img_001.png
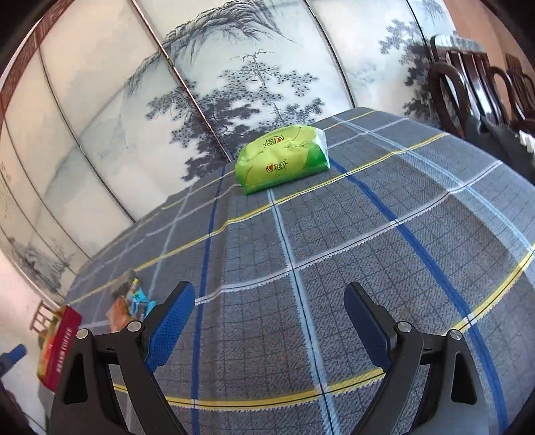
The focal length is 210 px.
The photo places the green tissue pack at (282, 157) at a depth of 27.2 centimetres.
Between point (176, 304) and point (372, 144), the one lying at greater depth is point (372, 144).
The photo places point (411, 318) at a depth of 9.9 centimetres.
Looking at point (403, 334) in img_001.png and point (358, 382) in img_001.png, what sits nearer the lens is point (403, 334) in img_001.png.
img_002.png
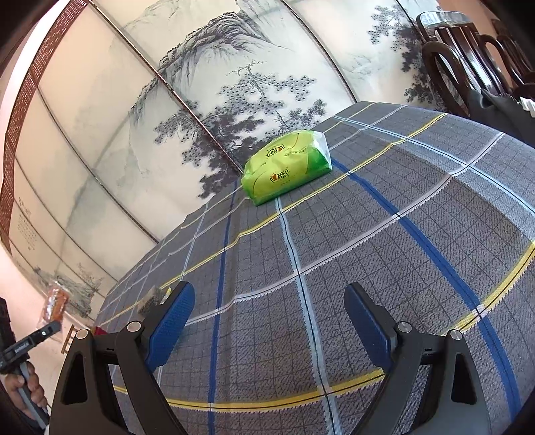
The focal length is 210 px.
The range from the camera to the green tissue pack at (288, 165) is 27.8 centimetres.
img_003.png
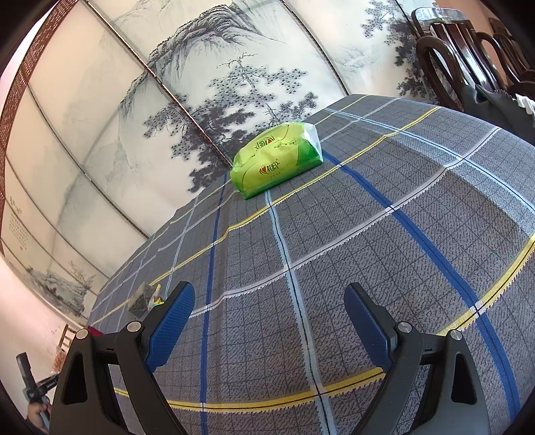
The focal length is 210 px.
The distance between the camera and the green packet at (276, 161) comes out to 27.0 centimetres.
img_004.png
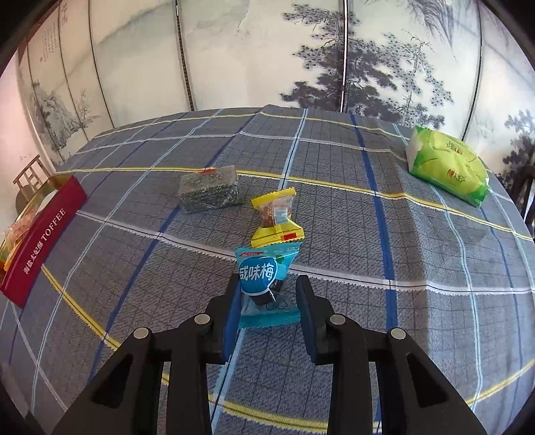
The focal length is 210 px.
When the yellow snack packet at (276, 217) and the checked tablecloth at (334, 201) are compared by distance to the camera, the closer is the yellow snack packet.
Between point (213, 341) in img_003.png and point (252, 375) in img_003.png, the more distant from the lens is point (213, 341) in img_003.png.
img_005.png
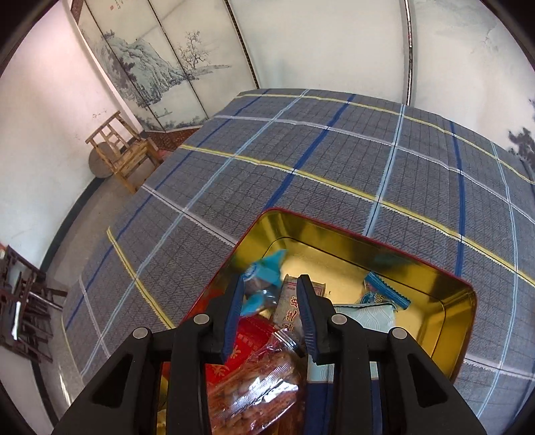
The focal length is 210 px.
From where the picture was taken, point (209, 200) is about 25.2 centimetres away.
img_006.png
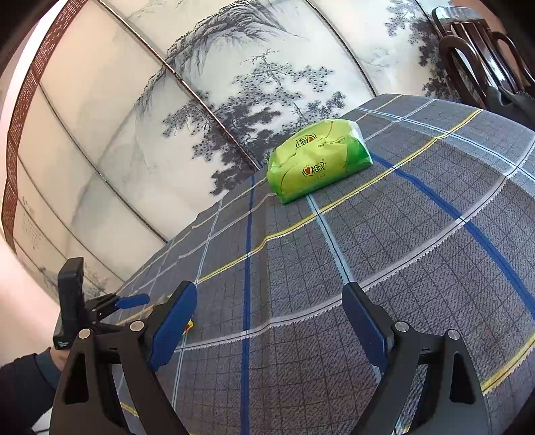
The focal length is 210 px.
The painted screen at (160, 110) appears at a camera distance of 50.5 centimetres.
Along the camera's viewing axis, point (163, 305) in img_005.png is 18.7 centimetres out.
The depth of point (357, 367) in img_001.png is 9.5 centimetres.
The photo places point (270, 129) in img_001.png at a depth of 62.3 centimetres.
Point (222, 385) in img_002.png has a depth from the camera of 13.4 centimetres.
